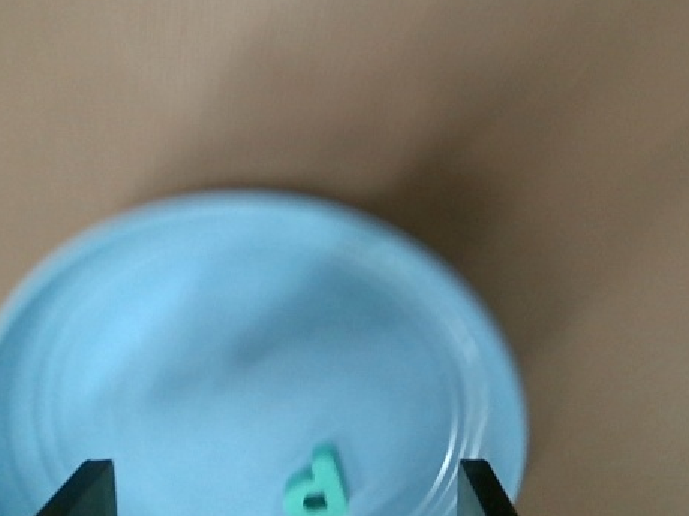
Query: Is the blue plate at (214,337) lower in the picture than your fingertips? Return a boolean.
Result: false
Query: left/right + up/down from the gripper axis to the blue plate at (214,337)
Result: 3.0 centimeters to the left and 2.7 centimeters up
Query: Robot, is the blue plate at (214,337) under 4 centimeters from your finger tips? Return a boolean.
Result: false
